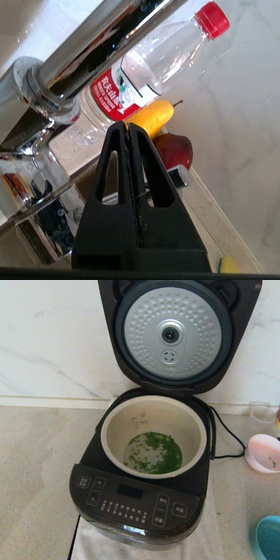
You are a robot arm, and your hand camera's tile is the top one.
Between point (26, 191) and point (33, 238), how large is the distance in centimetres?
2.5

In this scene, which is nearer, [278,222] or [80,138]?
[80,138]

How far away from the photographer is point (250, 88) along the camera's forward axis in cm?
43.2

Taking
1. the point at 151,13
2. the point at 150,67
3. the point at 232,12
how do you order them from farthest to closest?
the point at 232,12 > the point at 150,67 > the point at 151,13

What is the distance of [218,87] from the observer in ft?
1.46

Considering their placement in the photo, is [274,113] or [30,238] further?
[274,113]

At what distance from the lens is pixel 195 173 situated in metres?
0.49

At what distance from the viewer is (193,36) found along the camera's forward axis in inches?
9.83

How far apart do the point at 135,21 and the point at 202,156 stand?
1.326ft

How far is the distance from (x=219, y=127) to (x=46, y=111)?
1.271ft

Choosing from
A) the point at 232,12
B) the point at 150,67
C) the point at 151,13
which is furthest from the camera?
the point at 232,12

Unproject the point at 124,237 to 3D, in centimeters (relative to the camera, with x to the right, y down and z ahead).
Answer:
(-0.5, 2.9, 7.4)

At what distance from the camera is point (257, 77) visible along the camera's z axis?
425 mm

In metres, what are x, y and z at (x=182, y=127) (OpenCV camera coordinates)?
(0.076, -0.023, 0.479)

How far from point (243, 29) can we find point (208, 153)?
0.689 ft

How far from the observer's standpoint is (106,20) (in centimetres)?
10.4

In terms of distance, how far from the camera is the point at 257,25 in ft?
1.33

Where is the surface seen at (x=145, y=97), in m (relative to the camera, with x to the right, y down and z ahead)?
(0.004, -0.044, 0.265)

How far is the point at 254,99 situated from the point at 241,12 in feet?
0.45

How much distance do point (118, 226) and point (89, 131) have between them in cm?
22.8

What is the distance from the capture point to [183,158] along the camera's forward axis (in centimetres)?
40.2

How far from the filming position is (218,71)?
0.44 m

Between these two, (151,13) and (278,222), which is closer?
(151,13)
